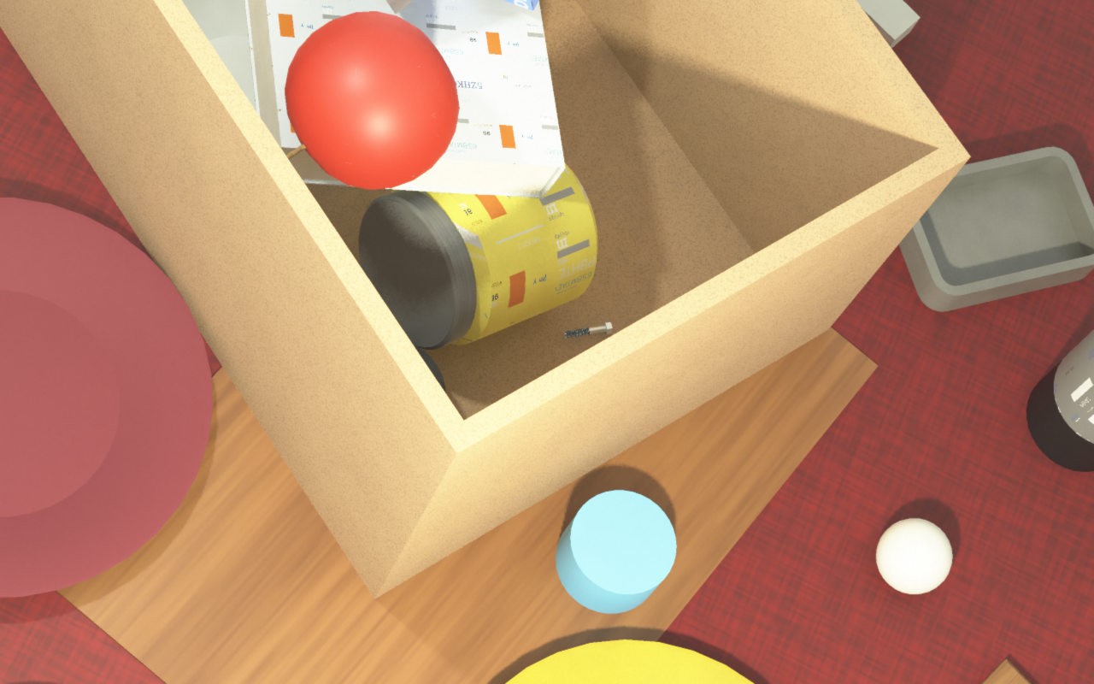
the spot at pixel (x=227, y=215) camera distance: 1.33 metres
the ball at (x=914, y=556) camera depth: 1.45 metres
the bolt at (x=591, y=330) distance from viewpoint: 1.49 metres
